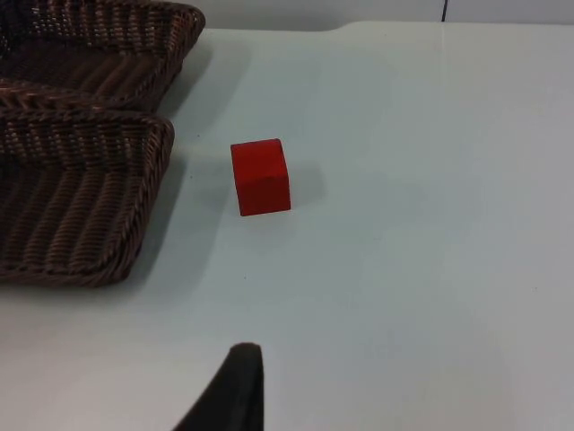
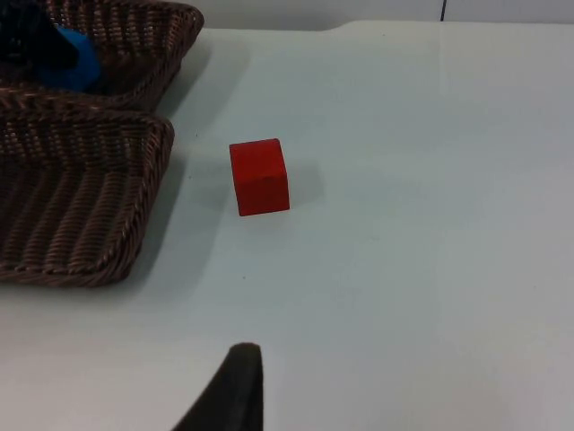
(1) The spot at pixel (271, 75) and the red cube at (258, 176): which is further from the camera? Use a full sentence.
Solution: For the spot at pixel (271, 75) versus the red cube at (258, 176), the deeper object is the spot at pixel (271, 75).
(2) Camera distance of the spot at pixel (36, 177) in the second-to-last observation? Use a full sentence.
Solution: From the lens, the spot at pixel (36, 177) in the second-to-last observation is about 0.552 metres away.
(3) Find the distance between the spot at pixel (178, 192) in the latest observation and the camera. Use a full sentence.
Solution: Seen from the camera, the spot at pixel (178, 192) in the latest observation lies at a depth of 0.542 metres.
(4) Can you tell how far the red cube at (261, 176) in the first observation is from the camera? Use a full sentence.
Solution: The red cube at (261, 176) in the first observation lies at roughly 0.478 metres from the camera.
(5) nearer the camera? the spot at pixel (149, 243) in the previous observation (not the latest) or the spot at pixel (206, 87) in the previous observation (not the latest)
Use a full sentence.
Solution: When the spot at pixel (149, 243) in the previous observation (not the latest) and the spot at pixel (206, 87) in the previous observation (not the latest) are compared by distance to the camera, the closer is the spot at pixel (149, 243) in the previous observation (not the latest).
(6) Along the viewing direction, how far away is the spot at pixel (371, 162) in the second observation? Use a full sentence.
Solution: The camera's distance to the spot at pixel (371, 162) in the second observation comes out to 0.554 metres.
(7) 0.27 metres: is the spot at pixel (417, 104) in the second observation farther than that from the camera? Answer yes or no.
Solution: yes
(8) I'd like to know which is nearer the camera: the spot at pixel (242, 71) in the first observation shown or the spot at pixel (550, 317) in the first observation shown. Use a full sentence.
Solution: Measured from the camera, the closer of the spot at pixel (242, 71) in the first observation shown and the spot at pixel (550, 317) in the first observation shown is the spot at pixel (550, 317) in the first observation shown.
